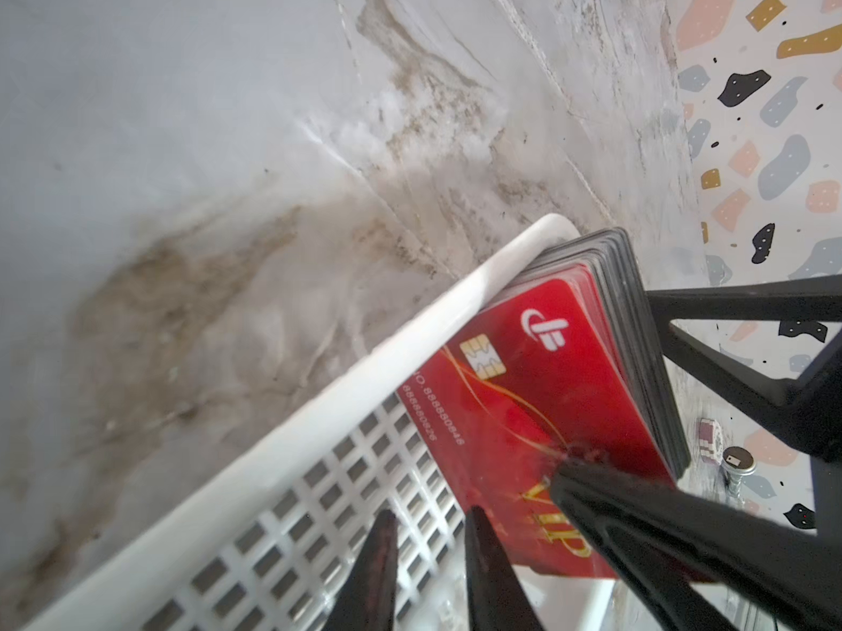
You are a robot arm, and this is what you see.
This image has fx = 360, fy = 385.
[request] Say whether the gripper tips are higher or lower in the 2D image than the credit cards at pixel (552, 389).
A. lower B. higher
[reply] A
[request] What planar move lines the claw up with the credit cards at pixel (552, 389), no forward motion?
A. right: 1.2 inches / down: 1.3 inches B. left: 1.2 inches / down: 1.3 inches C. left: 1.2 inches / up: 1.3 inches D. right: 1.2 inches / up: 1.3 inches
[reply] D
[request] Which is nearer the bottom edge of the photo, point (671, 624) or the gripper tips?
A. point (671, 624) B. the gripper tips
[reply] A
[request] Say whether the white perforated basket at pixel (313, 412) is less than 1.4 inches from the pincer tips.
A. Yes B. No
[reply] B
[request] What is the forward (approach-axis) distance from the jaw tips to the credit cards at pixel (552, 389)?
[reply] 0.5 inches
